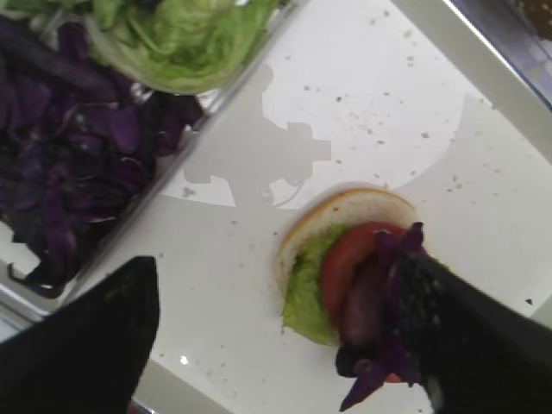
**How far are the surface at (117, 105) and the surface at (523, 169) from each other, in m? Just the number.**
0.215

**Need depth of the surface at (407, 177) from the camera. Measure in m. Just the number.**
0.230

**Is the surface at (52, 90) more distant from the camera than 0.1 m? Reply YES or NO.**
YES

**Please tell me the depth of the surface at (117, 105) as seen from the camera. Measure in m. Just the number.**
0.198

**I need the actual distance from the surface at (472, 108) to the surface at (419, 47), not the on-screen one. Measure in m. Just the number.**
0.043

